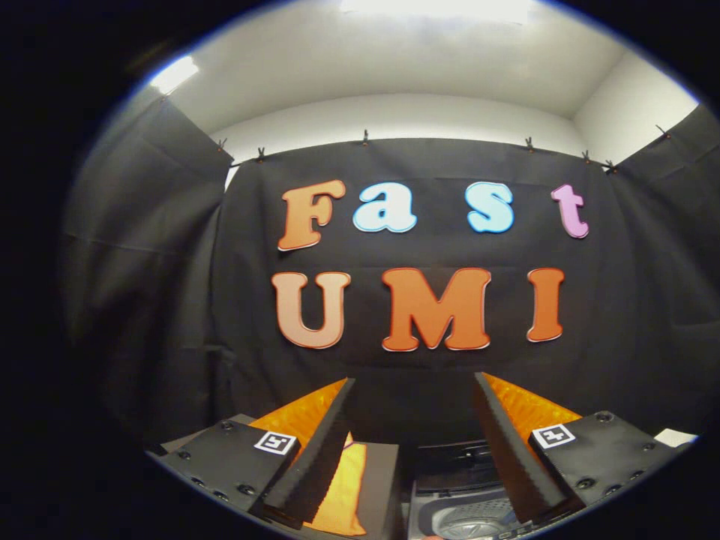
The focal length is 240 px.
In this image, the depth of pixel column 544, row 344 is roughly 65 cm.
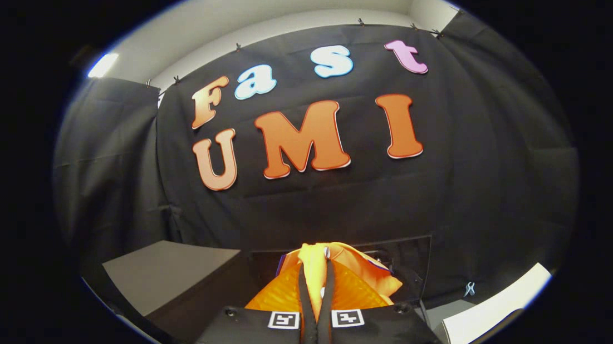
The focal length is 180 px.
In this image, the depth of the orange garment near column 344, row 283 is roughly 9 cm.
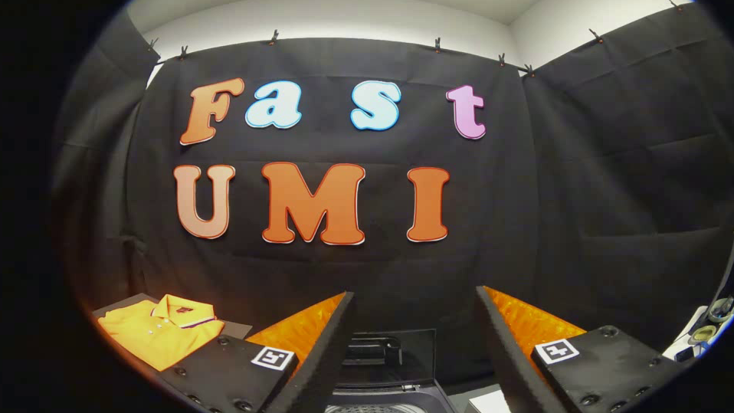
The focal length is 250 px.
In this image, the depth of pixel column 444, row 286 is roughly 91 cm.
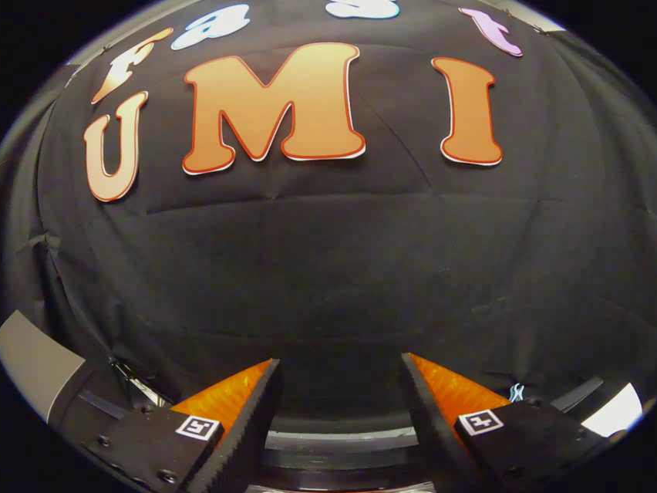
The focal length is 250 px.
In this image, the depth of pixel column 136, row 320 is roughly 60 cm.
